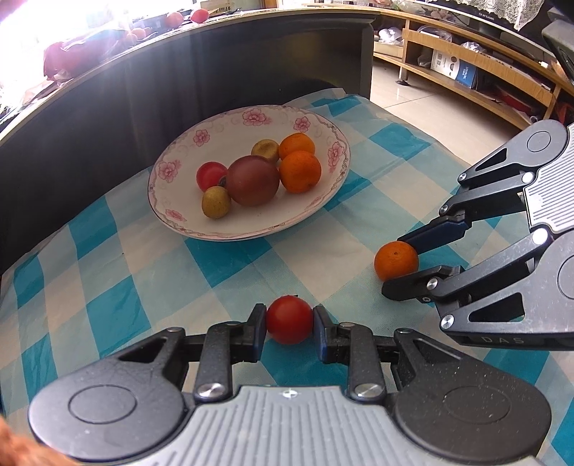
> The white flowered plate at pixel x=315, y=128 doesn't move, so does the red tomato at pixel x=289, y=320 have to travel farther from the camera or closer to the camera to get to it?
farther
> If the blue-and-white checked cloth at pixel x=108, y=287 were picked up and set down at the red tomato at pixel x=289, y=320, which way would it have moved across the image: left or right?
right
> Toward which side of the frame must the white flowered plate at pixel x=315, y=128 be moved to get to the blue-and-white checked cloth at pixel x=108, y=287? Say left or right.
left
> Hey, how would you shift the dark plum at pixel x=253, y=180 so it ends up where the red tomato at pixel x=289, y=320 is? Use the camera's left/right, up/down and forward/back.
1.0 inches to the right, 3.4 inches down, 2.0 inches back
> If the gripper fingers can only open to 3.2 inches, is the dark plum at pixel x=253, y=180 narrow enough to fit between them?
yes
